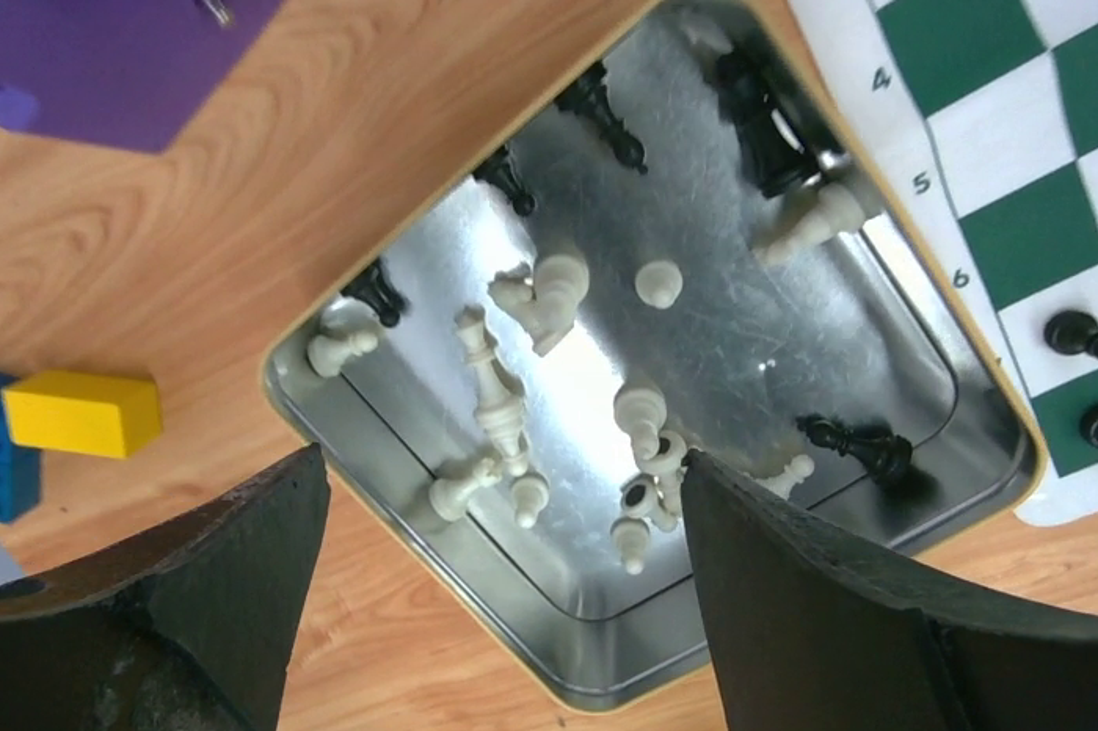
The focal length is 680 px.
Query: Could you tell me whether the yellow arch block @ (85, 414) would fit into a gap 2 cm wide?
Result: No
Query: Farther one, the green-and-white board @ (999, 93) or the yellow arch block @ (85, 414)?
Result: The yellow arch block
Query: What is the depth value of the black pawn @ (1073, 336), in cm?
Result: ~22.7 cm
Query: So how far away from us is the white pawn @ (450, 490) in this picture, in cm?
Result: ~26.8 cm
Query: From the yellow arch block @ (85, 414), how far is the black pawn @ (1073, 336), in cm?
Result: ~36.3 cm
